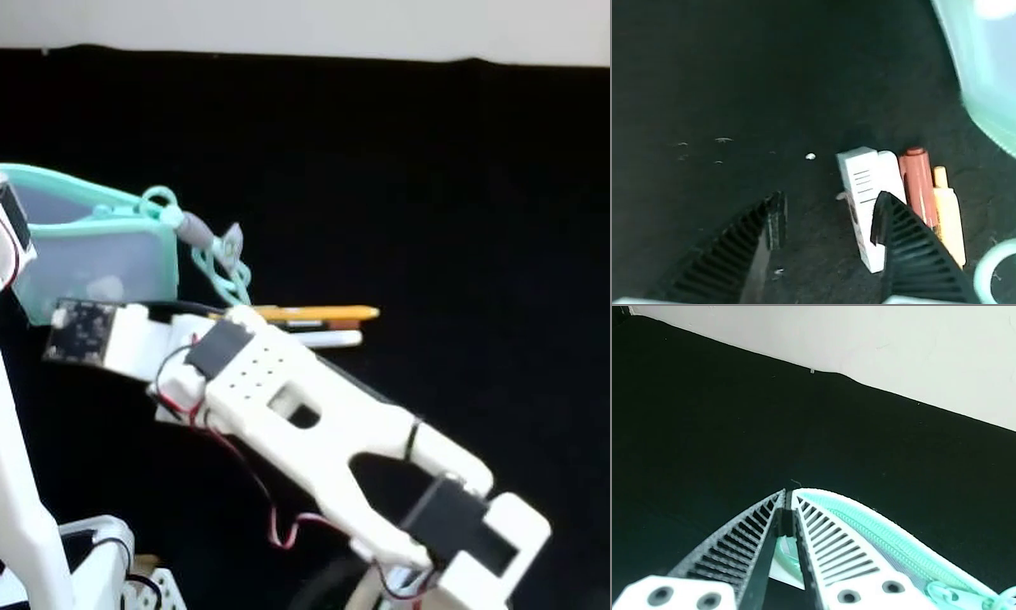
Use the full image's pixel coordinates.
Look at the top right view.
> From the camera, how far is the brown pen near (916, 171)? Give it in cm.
Approx. 19.9 cm
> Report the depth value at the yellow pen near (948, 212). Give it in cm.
Approx. 20.4 cm
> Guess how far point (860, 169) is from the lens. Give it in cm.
Approx. 18.6 cm
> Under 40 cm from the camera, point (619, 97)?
Yes
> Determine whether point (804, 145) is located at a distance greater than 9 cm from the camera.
Yes
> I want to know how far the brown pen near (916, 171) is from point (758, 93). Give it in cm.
Approx. 9.8 cm
